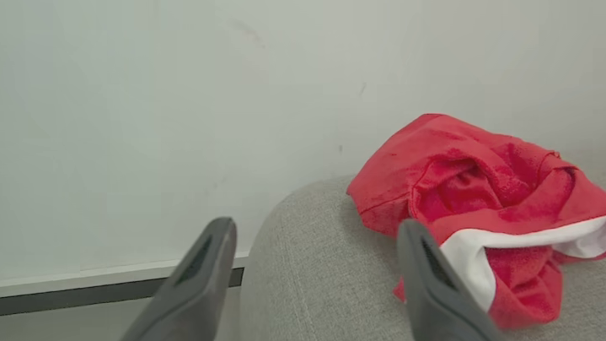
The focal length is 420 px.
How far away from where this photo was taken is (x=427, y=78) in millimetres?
617

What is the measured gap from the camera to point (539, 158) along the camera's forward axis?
24.4cm

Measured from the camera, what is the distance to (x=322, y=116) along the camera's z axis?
24.19 inches

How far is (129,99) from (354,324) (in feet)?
1.466

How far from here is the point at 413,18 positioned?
574 millimetres

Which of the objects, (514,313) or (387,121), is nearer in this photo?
(514,313)

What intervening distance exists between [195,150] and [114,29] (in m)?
0.181

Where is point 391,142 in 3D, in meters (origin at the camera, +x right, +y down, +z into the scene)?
(0.069, -0.022, 0.322)

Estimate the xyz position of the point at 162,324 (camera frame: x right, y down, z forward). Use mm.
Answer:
(-26, 28, 74)

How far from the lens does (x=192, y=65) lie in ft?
1.806

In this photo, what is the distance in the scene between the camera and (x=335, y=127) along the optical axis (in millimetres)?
627

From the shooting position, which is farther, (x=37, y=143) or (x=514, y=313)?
(x=37, y=143)

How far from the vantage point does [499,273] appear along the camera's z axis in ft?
0.624

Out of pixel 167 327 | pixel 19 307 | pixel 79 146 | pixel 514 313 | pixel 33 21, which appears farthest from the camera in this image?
pixel 19 307

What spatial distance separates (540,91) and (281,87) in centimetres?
42.3

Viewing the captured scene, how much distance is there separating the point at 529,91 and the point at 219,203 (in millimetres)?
529

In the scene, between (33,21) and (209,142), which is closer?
(33,21)

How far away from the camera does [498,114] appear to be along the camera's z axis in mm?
666

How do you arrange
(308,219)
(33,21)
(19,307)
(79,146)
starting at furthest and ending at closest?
(19,307), (79,146), (33,21), (308,219)

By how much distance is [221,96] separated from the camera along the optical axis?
575 mm

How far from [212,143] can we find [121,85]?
0.136 metres

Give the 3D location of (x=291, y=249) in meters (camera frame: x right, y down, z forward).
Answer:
(-0.010, 0.062, 0.320)

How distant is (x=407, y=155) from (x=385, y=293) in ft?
0.299
